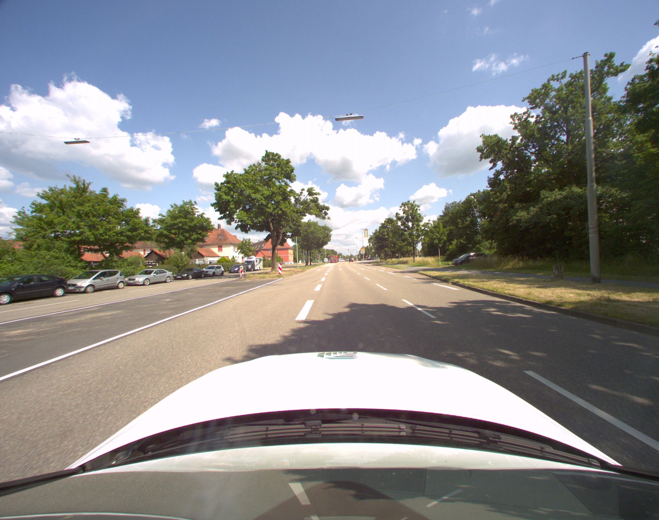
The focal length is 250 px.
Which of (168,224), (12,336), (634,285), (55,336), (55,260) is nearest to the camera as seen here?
(55,336)

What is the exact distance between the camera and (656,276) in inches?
439

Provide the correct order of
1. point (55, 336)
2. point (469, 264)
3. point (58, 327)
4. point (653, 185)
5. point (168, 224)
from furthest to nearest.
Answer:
point (168, 224) > point (469, 264) > point (653, 185) > point (58, 327) > point (55, 336)

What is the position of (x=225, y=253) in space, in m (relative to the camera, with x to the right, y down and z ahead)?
(-26.41, -1.23, 60.13)

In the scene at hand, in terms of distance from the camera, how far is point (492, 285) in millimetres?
10933

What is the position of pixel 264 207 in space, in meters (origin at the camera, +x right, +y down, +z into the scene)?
(-6.76, -4.85, 23.76)

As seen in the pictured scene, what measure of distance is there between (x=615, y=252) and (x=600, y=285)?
11.6 m

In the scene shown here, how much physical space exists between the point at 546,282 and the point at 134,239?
31.4 m

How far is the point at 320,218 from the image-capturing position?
2985 centimetres

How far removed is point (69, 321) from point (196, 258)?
52401mm

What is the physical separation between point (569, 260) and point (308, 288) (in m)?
21.5

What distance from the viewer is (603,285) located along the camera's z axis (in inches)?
379

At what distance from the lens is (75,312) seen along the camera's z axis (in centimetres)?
870

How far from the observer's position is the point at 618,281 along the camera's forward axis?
10.0m

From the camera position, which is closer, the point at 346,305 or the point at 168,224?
the point at 346,305

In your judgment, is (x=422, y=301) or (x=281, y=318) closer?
(x=281, y=318)

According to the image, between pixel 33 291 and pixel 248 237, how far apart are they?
41142 millimetres

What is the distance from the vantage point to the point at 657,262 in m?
14.6

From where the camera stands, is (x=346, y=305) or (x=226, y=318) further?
(x=346, y=305)

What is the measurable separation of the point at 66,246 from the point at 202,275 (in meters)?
14.0

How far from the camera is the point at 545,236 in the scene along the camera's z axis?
71.2ft

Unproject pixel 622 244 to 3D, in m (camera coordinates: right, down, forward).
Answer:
(20.37, -0.96, 17.44)

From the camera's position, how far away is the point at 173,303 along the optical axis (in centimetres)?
948
